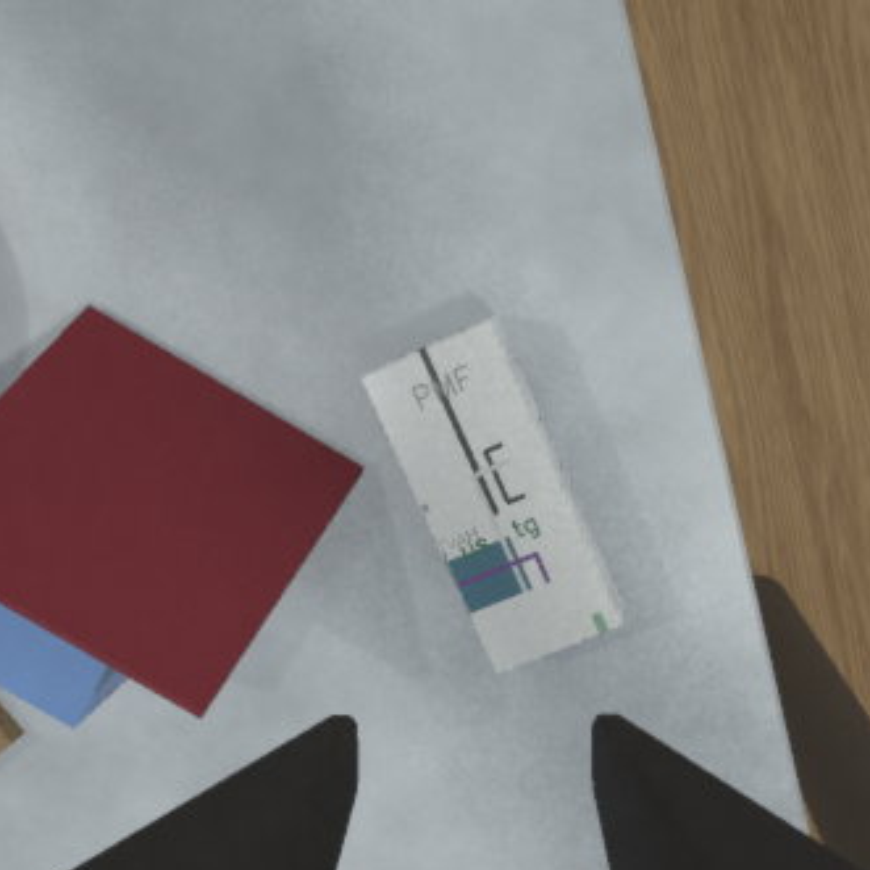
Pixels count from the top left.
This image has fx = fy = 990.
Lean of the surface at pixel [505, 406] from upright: 89°
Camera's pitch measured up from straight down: 12°
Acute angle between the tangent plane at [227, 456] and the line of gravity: 46°
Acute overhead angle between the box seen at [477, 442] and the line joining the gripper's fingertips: 66°
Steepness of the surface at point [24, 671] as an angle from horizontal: 0°
